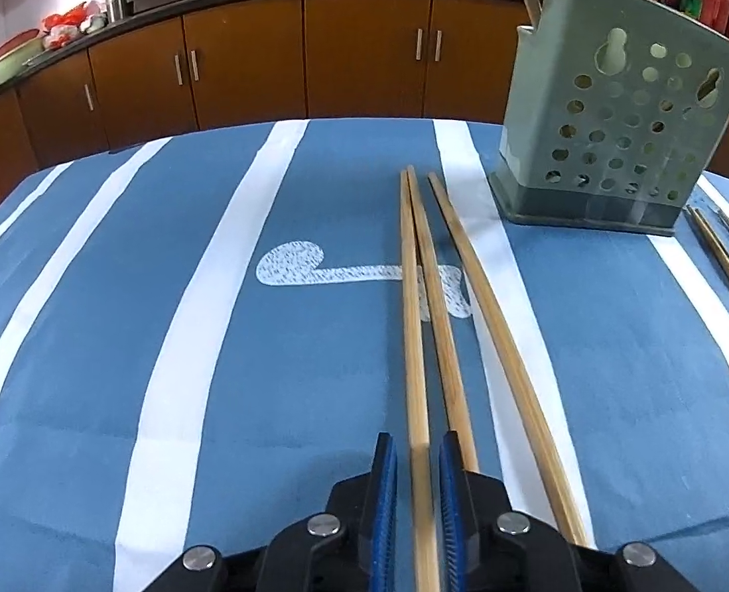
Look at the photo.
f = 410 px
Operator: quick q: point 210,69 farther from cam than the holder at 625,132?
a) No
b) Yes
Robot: b) Yes
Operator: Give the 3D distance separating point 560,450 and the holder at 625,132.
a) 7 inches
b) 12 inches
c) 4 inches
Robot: a) 7 inches
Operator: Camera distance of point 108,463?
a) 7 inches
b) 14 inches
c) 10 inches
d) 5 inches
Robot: d) 5 inches
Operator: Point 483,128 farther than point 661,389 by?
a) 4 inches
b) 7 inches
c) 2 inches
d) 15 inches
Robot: b) 7 inches
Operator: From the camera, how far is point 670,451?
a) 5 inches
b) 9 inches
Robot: a) 5 inches
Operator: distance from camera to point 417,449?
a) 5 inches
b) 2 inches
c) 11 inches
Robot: a) 5 inches
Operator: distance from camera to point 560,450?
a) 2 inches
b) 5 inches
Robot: b) 5 inches
